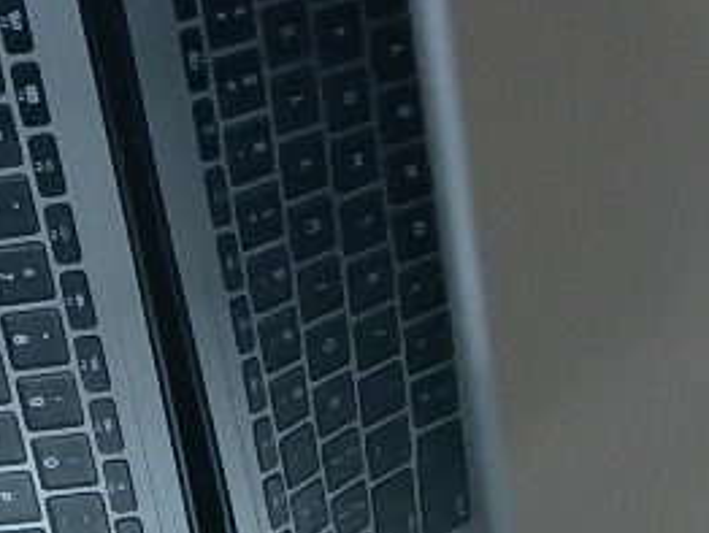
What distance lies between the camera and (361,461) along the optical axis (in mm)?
357

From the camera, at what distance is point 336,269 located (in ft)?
1.096

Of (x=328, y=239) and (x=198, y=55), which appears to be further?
(x=328, y=239)

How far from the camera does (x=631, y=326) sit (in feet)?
1.114

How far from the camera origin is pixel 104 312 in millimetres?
327

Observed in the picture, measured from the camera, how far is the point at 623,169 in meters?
0.322

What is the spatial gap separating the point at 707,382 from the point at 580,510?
51mm

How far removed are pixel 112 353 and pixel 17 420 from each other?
0.035 metres

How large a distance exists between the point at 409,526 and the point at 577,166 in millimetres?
117

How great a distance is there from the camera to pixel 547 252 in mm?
332

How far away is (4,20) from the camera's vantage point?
0.294 meters

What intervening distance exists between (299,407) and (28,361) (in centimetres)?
7.5

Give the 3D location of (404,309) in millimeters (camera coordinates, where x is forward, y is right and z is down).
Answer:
(341, 13, 11)

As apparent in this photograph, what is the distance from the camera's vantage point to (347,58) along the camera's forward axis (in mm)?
312

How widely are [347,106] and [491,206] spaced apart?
45 mm

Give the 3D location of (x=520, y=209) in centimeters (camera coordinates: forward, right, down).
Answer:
(32.7, 4.3, -1.5)

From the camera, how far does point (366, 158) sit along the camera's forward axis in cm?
32.3

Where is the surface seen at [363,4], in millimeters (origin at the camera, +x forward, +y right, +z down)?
(308, 2, -65)

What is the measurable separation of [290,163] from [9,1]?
0.081 metres
